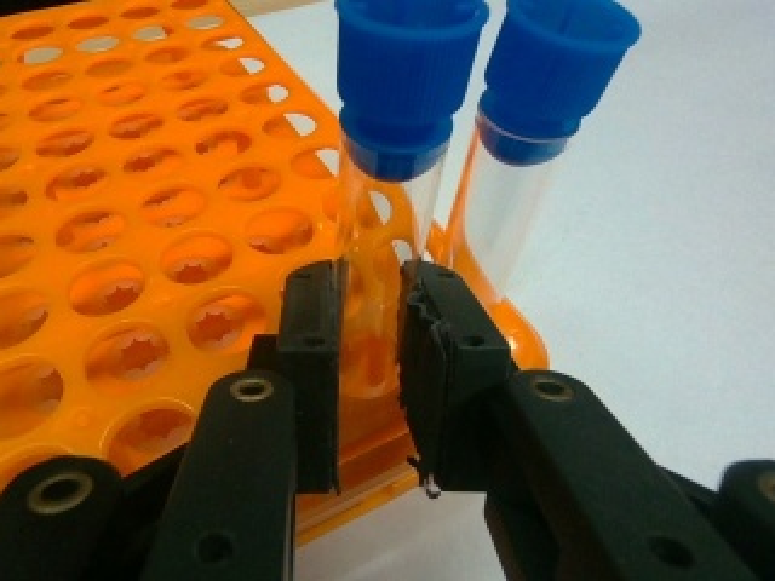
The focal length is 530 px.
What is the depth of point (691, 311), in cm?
18.1
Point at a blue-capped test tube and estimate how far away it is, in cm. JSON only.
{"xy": [563, 42], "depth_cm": 6.2}
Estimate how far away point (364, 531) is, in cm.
13.4
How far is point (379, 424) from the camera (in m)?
0.091
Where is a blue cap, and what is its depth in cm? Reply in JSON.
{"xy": [408, 39], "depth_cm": 4.4}
